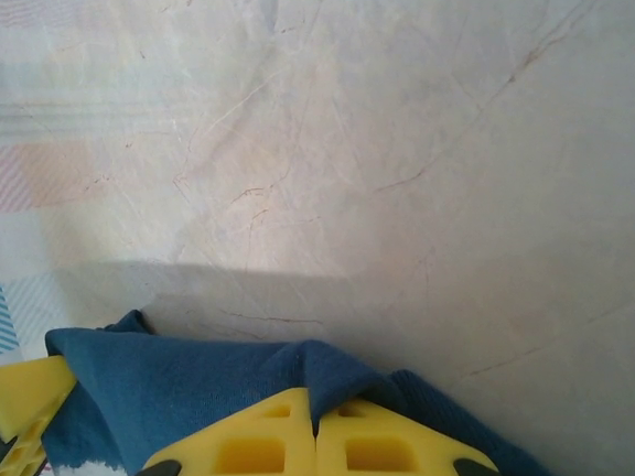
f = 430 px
farther from camera: point (90, 181) or point (454, 279)?

point (90, 181)

Which one is less deep in the scene, point (78, 67) or point (420, 331)?

point (420, 331)

What's the range from the camera to point (592, 143) (millimetres)?

60 mm

Please report the distance between the lens and point (71, 364). I need it in millimetres.

183 mm

